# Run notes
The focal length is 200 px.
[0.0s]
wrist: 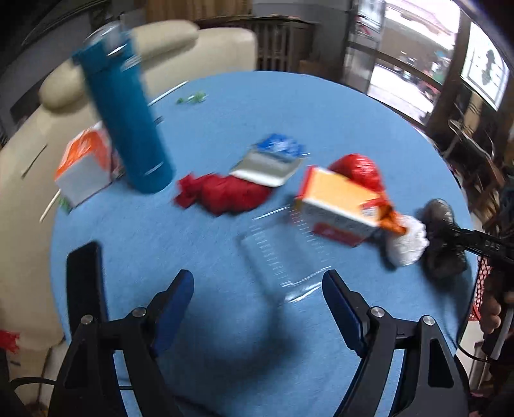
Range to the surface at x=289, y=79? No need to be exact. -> approx. 483 mm
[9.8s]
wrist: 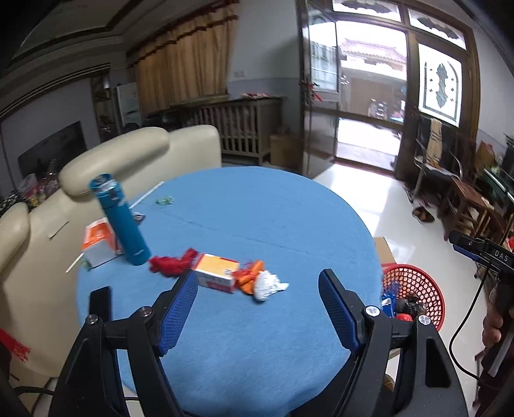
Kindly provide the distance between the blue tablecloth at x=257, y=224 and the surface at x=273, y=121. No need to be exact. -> approx. 2082 mm
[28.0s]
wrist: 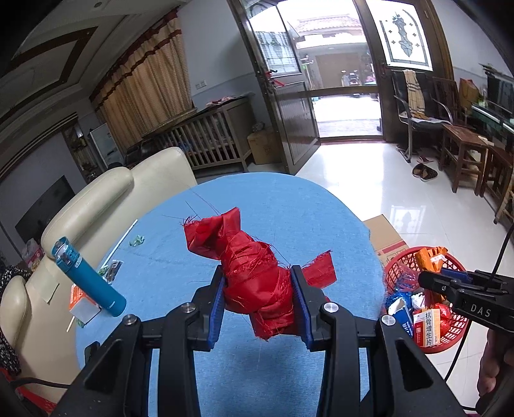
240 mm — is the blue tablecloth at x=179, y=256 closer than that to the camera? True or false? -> false
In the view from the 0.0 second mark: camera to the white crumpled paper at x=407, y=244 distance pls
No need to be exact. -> approx. 161 mm
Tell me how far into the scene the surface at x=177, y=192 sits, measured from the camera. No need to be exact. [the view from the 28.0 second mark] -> approx. 966 mm
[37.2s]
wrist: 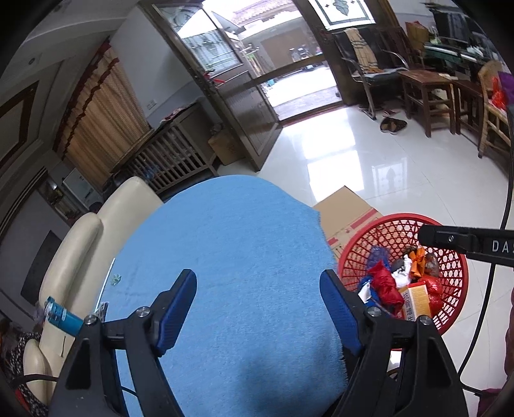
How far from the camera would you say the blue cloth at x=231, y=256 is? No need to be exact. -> approx. 369 mm
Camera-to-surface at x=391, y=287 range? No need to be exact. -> approx. 242 mm
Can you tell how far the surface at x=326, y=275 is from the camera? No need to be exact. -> approx. 107 mm
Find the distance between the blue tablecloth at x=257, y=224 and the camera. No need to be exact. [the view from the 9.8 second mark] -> approx. 530 mm
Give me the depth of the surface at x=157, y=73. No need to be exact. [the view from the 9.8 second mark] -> approx. 2662 mm
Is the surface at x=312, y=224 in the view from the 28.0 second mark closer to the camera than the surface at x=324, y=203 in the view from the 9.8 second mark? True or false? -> true
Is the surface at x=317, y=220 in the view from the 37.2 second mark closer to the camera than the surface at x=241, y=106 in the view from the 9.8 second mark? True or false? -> true
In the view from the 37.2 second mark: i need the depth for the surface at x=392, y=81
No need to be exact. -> approx. 1088 mm
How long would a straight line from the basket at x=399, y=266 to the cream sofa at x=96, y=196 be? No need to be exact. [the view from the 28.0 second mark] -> approx. 984 mm
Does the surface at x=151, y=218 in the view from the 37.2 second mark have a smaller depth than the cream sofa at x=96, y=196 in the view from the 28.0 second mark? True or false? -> false
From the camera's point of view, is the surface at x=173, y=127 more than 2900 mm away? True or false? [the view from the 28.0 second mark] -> false
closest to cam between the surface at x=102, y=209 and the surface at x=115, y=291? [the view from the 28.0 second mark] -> the surface at x=115, y=291
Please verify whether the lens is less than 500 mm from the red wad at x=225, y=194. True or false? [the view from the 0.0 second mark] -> true
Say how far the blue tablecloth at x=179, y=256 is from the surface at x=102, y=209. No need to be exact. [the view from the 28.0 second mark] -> approx. 458 mm
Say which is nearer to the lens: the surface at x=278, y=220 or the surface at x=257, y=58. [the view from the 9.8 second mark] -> the surface at x=278, y=220
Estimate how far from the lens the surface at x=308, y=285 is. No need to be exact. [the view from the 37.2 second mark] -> approx. 259 mm
